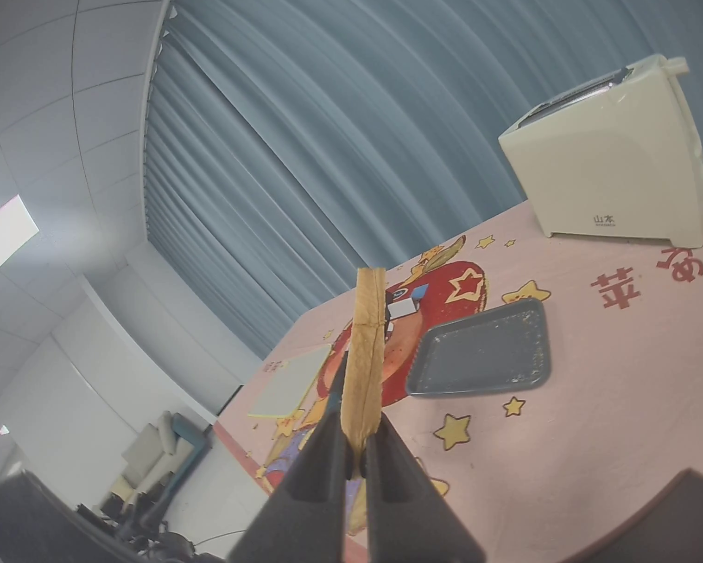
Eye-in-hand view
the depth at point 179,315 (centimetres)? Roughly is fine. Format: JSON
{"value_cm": 323}
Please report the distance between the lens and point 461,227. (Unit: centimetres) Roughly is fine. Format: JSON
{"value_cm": 100}
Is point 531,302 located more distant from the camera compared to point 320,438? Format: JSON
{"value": true}
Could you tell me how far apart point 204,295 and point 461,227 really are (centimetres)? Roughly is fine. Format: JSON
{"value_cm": 347}
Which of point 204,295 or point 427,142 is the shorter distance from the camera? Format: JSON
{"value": "point 427,142"}
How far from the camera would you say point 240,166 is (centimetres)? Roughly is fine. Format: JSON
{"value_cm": 136}
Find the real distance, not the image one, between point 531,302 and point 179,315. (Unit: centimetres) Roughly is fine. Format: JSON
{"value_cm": 418}
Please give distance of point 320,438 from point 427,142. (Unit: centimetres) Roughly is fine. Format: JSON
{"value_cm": 103}
